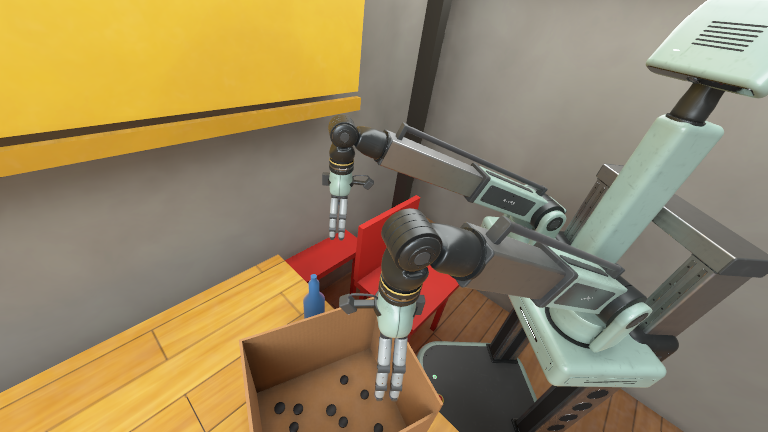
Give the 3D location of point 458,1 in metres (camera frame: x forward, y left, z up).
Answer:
(1.571, -0.397, 1.142)

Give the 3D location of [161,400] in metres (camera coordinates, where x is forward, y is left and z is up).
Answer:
(0.784, 0.591, -0.490)

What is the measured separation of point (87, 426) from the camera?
722mm

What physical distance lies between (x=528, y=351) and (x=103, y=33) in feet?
7.600

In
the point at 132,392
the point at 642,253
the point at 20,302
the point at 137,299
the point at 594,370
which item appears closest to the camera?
the point at 594,370

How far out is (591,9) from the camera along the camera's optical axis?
1.235m

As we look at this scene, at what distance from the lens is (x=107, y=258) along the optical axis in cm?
96.6

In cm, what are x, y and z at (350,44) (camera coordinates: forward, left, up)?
(107.7, 12.2, 62.6)

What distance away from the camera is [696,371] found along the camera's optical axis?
145.9 cm

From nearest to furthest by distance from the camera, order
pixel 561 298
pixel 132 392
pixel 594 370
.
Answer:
pixel 561 298 < pixel 594 370 < pixel 132 392

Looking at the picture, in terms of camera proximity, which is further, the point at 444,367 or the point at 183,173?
the point at 444,367

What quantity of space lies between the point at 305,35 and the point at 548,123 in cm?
122.4

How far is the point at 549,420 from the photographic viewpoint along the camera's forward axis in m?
1.083

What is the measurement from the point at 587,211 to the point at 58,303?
1.725 metres

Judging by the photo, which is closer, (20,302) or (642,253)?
(20,302)

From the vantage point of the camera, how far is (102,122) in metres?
0.685

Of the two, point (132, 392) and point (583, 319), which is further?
point (132, 392)

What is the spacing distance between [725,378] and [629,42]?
1603mm

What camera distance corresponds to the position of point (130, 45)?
65.8cm

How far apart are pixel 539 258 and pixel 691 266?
0.489 meters

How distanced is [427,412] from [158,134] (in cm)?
95.1

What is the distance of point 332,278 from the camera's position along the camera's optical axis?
2067 millimetres

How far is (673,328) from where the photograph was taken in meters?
0.755
